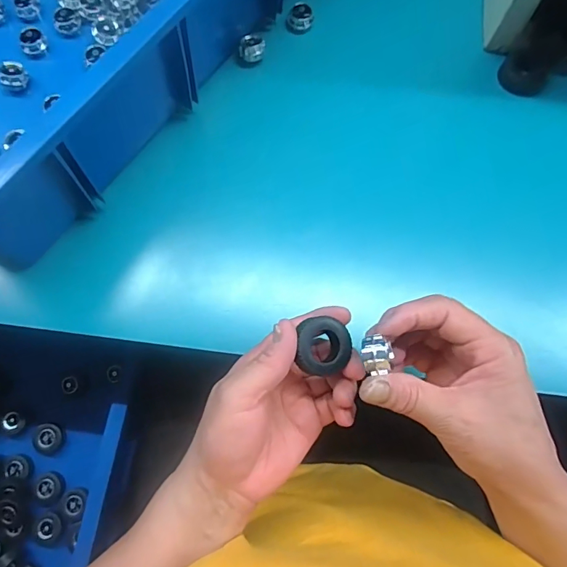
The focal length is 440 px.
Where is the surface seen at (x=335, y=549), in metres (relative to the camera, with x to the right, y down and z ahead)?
(0.031, 0.162, 0.266)

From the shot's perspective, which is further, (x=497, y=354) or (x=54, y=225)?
(x=54, y=225)

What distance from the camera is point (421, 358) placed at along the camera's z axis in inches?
12.14

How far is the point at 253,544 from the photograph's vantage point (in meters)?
0.279

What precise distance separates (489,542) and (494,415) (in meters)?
0.100

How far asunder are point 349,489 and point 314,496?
0.035 m

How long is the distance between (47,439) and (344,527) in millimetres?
410

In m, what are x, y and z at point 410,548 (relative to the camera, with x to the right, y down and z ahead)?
(0.075, 0.159, 0.267)

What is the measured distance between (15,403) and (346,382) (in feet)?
1.597

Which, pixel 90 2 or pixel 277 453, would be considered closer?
pixel 277 453

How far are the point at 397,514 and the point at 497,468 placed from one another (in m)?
0.106

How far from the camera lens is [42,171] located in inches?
11.15

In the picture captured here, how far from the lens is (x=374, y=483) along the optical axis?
15.18 inches

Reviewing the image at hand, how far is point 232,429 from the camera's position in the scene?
25.6cm

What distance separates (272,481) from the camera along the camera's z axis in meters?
0.276

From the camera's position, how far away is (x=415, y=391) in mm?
253

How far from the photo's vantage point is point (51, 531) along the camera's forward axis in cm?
50.3

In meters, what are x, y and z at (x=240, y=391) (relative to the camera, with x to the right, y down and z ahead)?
(-0.026, 0.064, 0.258)

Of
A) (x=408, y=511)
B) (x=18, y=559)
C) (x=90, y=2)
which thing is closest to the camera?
(x=408, y=511)

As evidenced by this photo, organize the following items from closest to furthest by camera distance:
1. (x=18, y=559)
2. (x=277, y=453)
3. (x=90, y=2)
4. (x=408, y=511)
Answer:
(x=277, y=453)
(x=408, y=511)
(x=90, y=2)
(x=18, y=559)

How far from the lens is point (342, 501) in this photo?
0.344 metres

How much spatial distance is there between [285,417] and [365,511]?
0.101 metres

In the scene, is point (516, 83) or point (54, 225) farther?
point (516, 83)
